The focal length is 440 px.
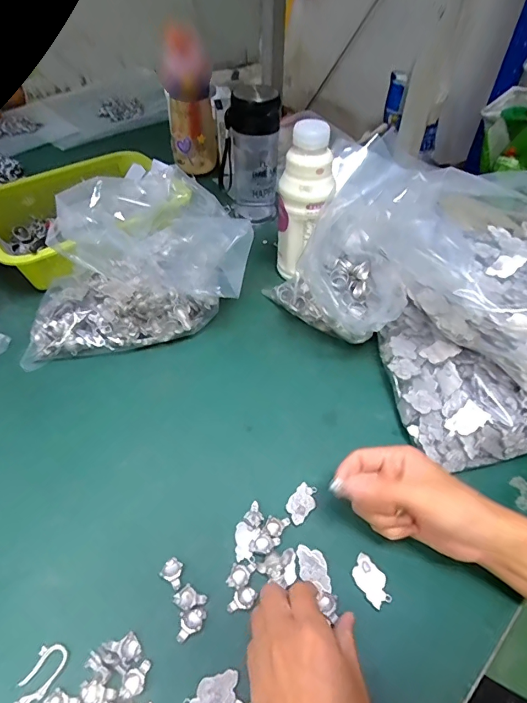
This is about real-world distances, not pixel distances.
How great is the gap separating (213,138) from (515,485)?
70.9cm

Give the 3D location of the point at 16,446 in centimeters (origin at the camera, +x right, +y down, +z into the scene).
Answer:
(-23.5, 9.0, 41.6)

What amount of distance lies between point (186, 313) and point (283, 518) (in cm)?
25.5

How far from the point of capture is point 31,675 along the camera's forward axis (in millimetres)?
301

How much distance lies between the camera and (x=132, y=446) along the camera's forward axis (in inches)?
16.57

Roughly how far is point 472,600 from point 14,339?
1.749ft

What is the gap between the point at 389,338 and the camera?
1.619 feet

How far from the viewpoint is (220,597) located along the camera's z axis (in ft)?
1.095

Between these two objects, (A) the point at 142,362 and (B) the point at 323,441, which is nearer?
(B) the point at 323,441

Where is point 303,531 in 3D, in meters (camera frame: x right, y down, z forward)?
(0.034, 0.152, 0.369)

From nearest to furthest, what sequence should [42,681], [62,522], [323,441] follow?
[42,681]
[62,522]
[323,441]

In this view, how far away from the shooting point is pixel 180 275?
51.3 cm

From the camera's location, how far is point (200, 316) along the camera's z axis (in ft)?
1.715

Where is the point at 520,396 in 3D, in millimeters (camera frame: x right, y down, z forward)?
(245, 43, 417)

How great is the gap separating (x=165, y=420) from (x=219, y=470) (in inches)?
3.07

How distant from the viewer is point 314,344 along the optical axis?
1.710 ft

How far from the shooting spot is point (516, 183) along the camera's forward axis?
1.524ft

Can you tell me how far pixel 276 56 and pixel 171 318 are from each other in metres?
0.625

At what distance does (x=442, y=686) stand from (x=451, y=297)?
315mm

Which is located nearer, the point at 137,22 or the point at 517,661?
the point at 517,661

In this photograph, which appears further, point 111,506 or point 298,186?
point 298,186

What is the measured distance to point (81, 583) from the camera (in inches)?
13.49

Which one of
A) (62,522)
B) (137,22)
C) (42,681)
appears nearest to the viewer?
(42,681)
